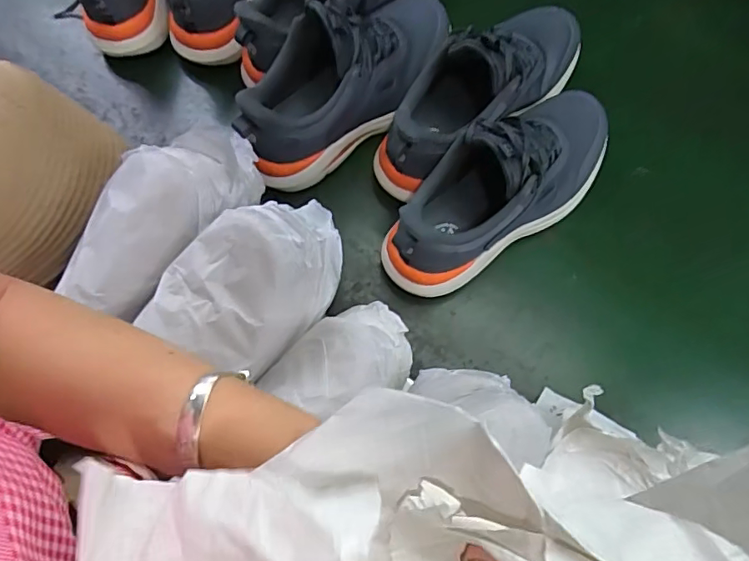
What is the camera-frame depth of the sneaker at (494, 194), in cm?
54.7
